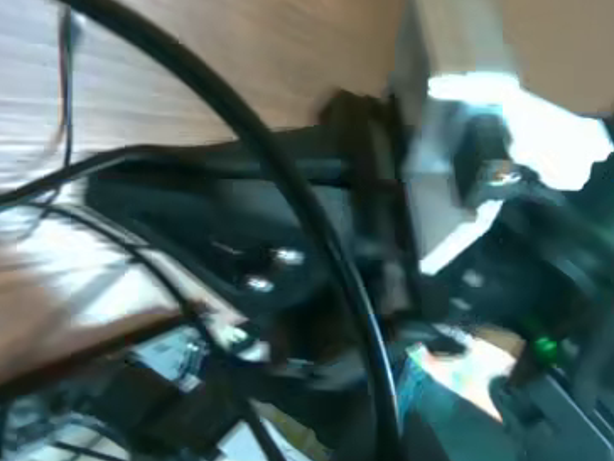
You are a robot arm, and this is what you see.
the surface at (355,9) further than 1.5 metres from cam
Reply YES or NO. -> NO
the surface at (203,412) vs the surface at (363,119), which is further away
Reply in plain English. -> The surface at (203,412) is the farther one.
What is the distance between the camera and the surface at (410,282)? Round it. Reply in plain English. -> Close to 0.18 metres.
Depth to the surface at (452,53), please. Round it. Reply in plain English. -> Roughly 0.13 metres from the viewpoint.
